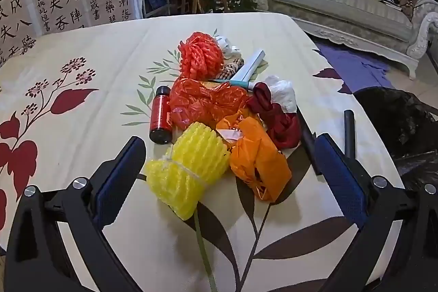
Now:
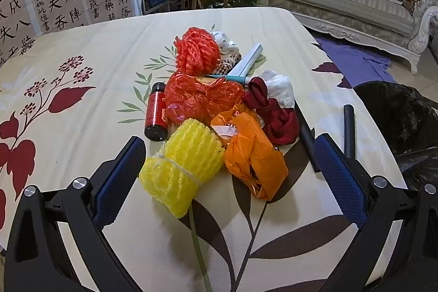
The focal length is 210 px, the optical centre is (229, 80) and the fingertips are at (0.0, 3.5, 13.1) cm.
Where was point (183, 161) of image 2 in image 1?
[190, 164]
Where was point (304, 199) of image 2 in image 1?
[306, 201]
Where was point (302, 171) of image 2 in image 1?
[304, 174]
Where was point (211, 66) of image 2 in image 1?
[214, 71]
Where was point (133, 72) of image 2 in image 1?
[136, 75]
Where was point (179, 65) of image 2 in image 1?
[183, 69]
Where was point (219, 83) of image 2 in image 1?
[224, 87]
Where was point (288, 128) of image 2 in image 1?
[291, 132]
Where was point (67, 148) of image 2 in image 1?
[69, 150]
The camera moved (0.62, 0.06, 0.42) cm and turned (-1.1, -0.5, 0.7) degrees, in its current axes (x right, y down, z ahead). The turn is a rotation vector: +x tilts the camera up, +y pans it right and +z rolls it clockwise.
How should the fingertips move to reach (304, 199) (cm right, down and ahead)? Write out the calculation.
Match in image 1: (306, 201)
Lens distortion: too large to triangulate
Depth by eye ≈ 14.6 cm
Right of the camera ≈ 6.3 cm
Down from the camera ≈ 9.9 cm
Offset = (right, down, depth) - fingertips = (6.3, 9.9, 14.6) - (0.0, 3.5, 13.1) = (6.3, 6.4, 1.5) cm
Between the fingers? no
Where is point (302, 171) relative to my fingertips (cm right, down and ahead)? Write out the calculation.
Match in image 1: (304, 174)
Lens distortion: too large to triangulate
Depth by eye ≈ 16.8 cm
Right of the camera ≈ 6.5 cm
Down from the camera ≈ 8.2 cm
Offset = (right, down, depth) - fingertips = (6.5, 8.2, 16.8) - (0.0, 3.5, 13.1) = (6.5, 4.7, 3.7) cm
Between the fingers? no
